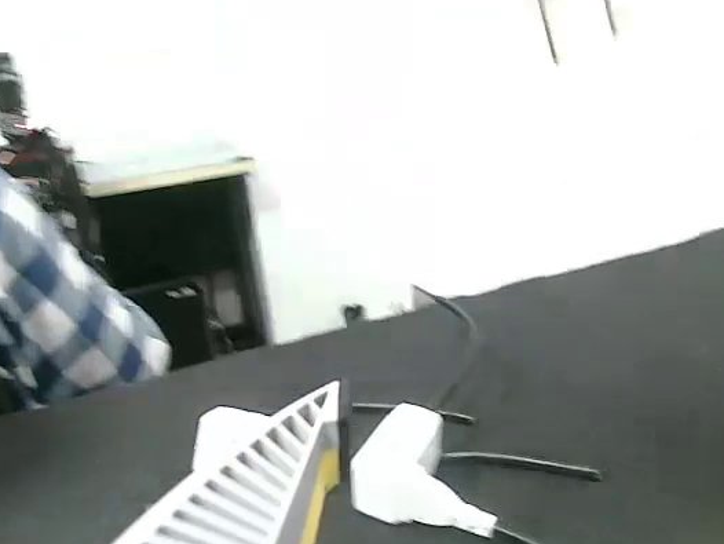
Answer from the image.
[request] is the surface at (555, 340) behind the surface at (673, 393) depth-wise
A. Yes B. No
[reply] A
[request] Seen from the camera, which is farther off, the surface at (481, 53) or the surface at (212, 391)?
A. the surface at (481, 53) B. the surface at (212, 391)
[reply] A
[request] What's the z-distance of the surface at (314, 383) from the camera?
A. 19.0 centimetres B. 81.0 centimetres C. 39.2 centimetres D. 167.3 centimetres
[reply] C
[request] So how far away from us is the surface at (336, 139) in this picture?
A. 45.0 centimetres B. 96.2 centimetres C. 140.8 centimetres D. 65.8 centimetres
[reply] C
[request] How much is the distance from the surface at (481, 53) to the surface at (673, 393)?
A. 207.7 centimetres B. 33.5 centimetres C. 113.1 centimetres D. 61.6 centimetres
[reply] C
[request] Where along the depth axis is the surface at (496, 130), counting from the camera?
A. 97.4 centimetres B. 138.6 centimetres C. 68.5 centimetres
[reply] B
[request] In the actual world, the surface at (336, 139) is how far from the surface at (314, 383)?
A. 54.7 centimetres B. 108.0 centimetres C. 213.0 centimetres
[reply] B
